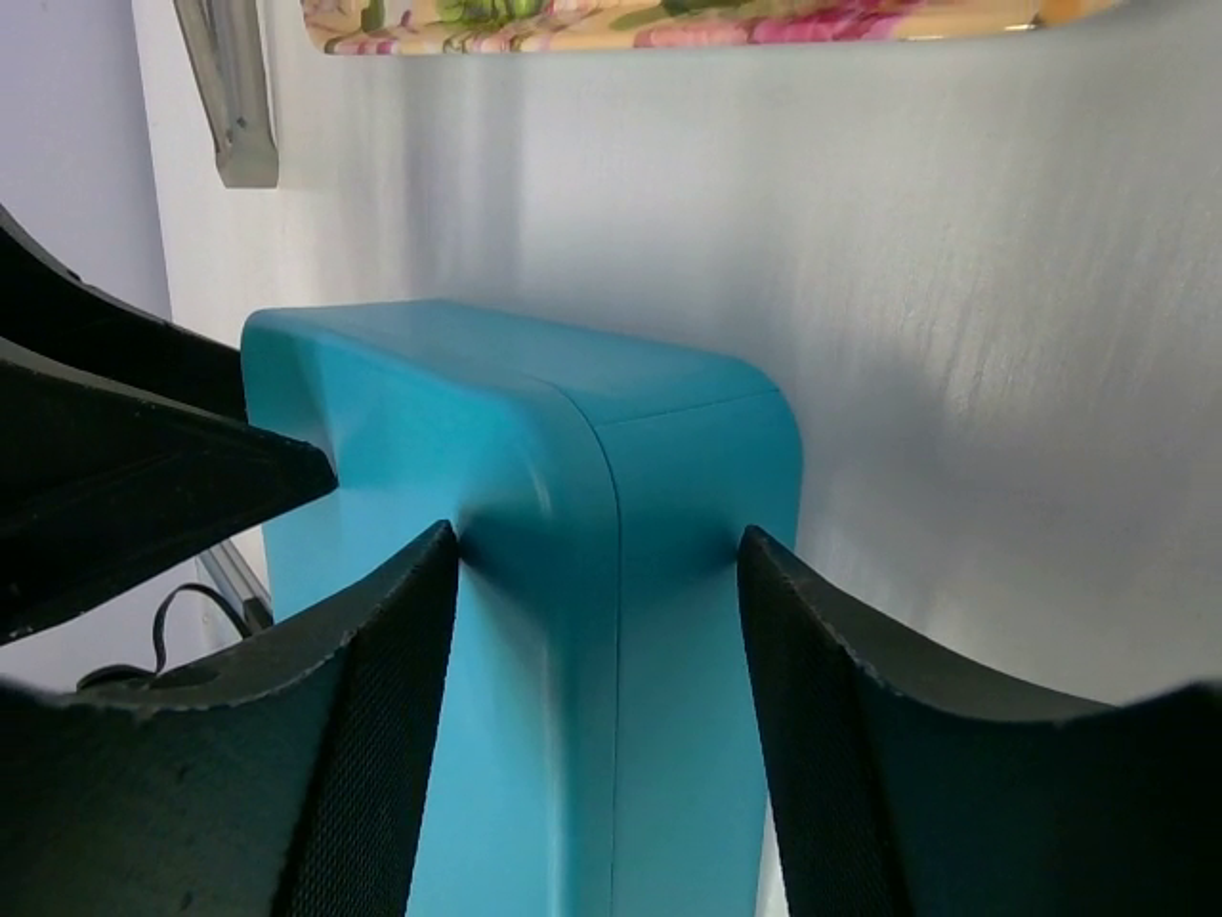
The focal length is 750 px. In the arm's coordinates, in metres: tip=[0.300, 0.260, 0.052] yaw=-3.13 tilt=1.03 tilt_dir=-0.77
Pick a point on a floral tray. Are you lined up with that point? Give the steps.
Floral tray: at (468, 29)
Spot straight below the gripper: (599, 547)
Gap right in the picture ~ -0.093 m
Gap up in the picture ~ 0.121 m
Picture right, in the arm's axes = (cos(yaw), sin(yaw)) = (cos(-3.13), sin(-3.13)) = (-1.000, -0.012)
Picture up, in the arm's axes = (-sin(yaw), cos(yaw)) = (0.012, -1.000)
Move = gap right * picture right + gap up * picture up = -0.093 * (-1.000, -0.012) + 0.121 * (0.012, -1.000) = (0.094, -0.120) m
Goal = tip + move = (0.300, 0.260) + (0.094, -0.120) = (0.394, 0.140) m
Length of the move = sqrt(0.094**2 + (-0.120)**2) = 0.152 m
Lined up (within 0.02 m)? 0.152 >= 0.02, so no
